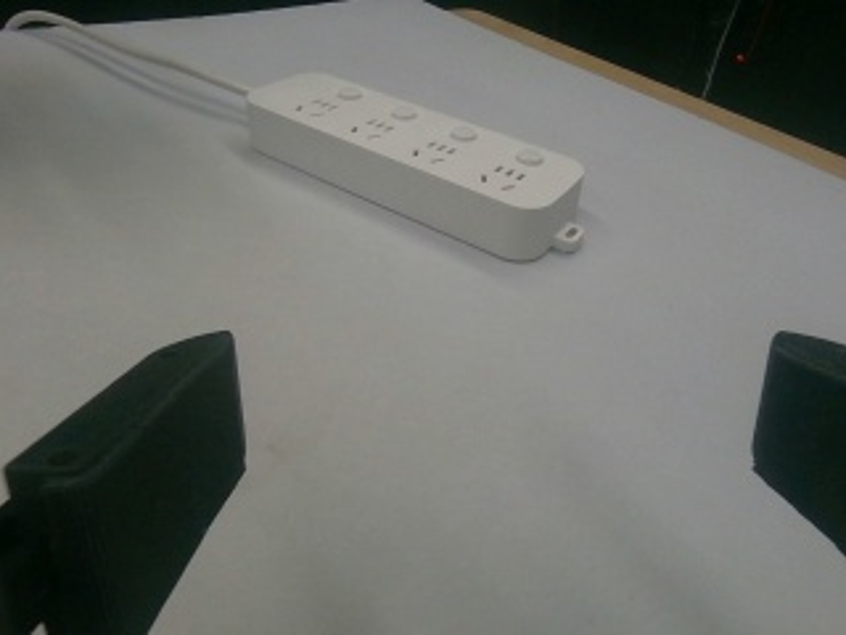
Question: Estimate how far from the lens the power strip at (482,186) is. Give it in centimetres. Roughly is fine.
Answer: Somewhere near 28 centimetres.

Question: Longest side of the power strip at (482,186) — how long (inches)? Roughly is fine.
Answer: Maybe 8 inches.

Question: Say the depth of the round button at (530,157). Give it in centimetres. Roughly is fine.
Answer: It's 30 centimetres away.

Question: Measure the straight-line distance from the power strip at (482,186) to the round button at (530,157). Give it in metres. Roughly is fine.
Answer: Around 0.04 metres, point to point.

